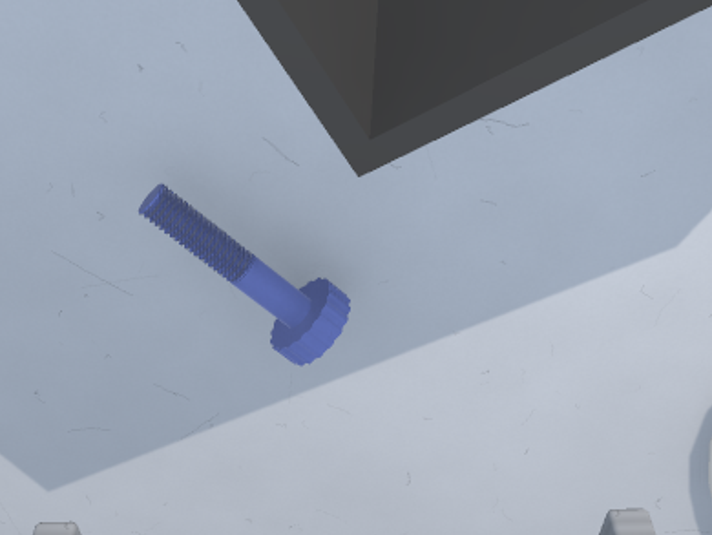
How far back from the lens is the bolt near x=296, y=311 (millimetres)? Answer in a sentence.
The range from the camera to the bolt near x=296, y=311 is 170 millimeters.
How far does the camera sit from the point at x=409, y=503 (millimetres)? Answer in a sentence.
Measured from the camera, the point at x=409, y=503 is 230 millimeters away.
Give me the direct distance from the point at x=559, y=196 to the bolt near x=296, y=311. (Unit: millimetres) Answer in a sentence.
The real-world distance between the point at x=559, y=196 and the bolt near x=296, y=311 is approximately 60 millimeters.
Let me know the depth of the point at x=504, y=192. (Unit: millimetres) Answer in a sentence.
The point at x=504, y=192 is at a depth of 164 millimeters.
At what distance from the camera does the point at x=455, y=172 appear (millimetres)? Answer in a sentence.
The estimated depth of the point at x=455, y=172 from the camera is 161 millimeters.
Tell me if the point at x=559, y=196 is nearer to the camera than 70 millimeters. Answer yes or no.
no
how much further is the point at x=238, y=457 than the point at x=35, y=285 from the cam
(Unit: millimetres) Answer in a sentence.
Depth-wise, the point at x=238, y=457 exceeds the point at x=35, y=285 by 36 millimeters.
